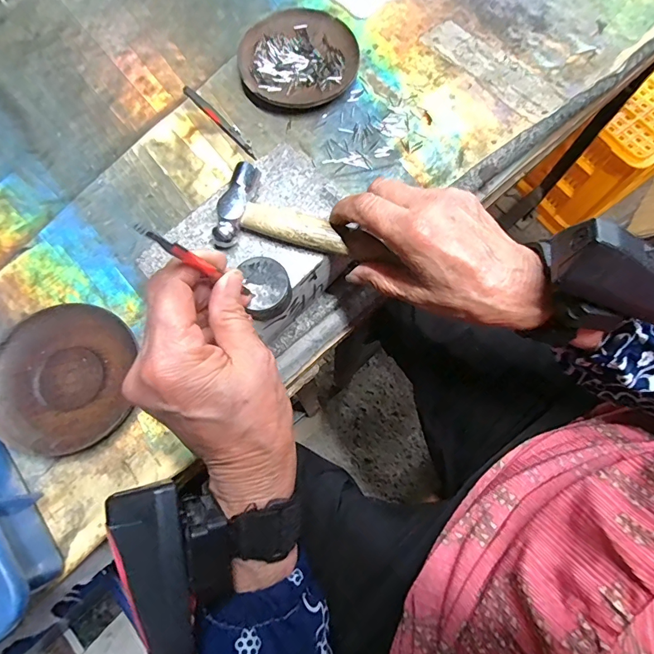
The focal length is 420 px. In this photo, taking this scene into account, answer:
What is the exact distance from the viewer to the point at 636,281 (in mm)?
191

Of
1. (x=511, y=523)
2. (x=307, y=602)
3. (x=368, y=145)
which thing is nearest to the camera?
(x=307, y=602)

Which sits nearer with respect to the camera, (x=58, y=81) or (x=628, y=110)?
(x=58, y=81)

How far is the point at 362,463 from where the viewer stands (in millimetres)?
833

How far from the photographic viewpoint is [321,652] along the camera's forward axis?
20.7cm

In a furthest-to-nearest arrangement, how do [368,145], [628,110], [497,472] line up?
[628,110]
[368,145]
[497,472]

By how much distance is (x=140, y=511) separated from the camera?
0.18 meters

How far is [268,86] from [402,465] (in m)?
0.70

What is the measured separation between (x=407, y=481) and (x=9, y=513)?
0.68 meters

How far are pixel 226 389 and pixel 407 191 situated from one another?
0.505 feet

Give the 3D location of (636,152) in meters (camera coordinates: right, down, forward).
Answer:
(0.548, -0.309, 0.731)

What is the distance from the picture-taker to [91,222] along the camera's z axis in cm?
36.9

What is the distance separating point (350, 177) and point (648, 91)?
0.76 m

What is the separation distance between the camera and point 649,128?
0.74m

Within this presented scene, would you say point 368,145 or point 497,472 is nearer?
point 497,472

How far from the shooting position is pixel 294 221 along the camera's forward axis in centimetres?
28.5

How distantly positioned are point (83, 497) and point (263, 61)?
416 mm

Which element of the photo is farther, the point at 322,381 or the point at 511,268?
the point at 322,381

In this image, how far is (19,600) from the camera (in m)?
0.23

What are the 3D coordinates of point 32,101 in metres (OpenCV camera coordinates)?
(-0.287, -0.219, 0.409)

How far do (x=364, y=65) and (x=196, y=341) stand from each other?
1.197 feet

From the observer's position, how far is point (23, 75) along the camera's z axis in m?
0.42

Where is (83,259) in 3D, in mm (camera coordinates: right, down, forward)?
(-205, -57, 355)
